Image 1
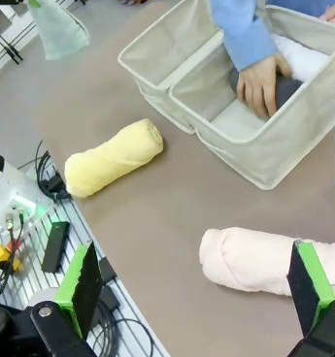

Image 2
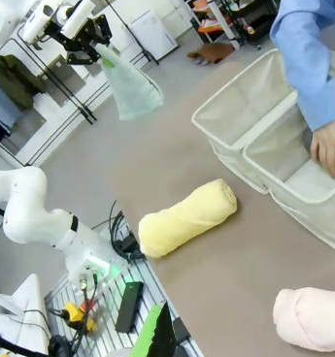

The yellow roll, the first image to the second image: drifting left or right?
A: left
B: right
B
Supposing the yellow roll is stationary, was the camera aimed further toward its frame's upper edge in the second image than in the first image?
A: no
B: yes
B
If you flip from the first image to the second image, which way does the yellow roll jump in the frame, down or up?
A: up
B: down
B
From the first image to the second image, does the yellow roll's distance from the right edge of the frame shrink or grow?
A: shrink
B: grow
A
